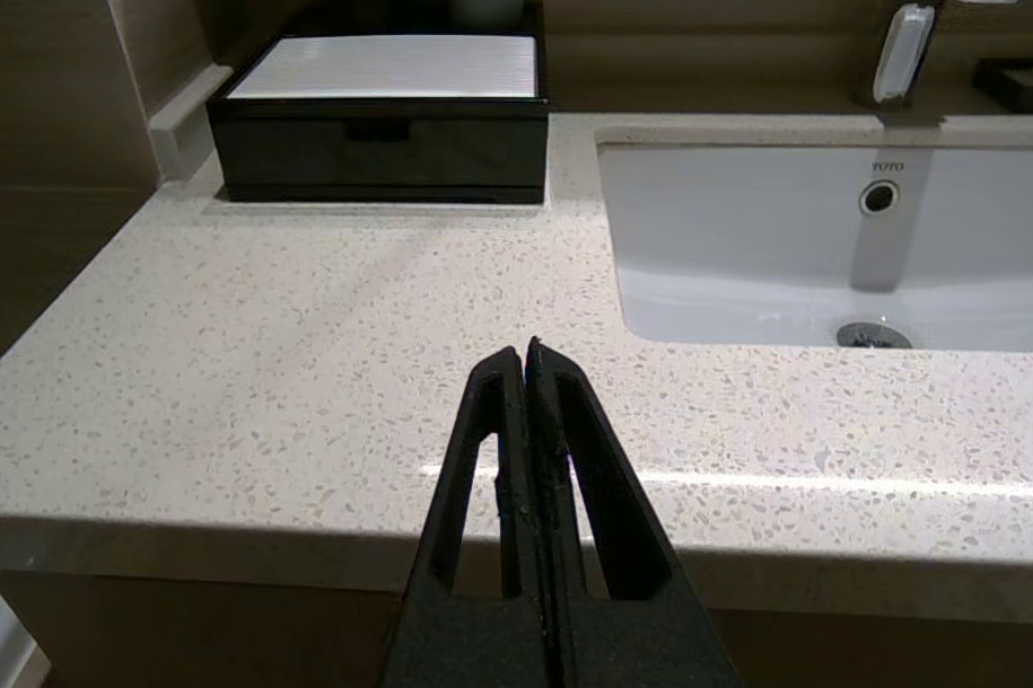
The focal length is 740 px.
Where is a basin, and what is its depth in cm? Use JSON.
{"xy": [756, 220], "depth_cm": 62.3}
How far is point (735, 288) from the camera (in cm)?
65.0
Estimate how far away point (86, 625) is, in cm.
36.4
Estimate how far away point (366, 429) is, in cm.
32.8
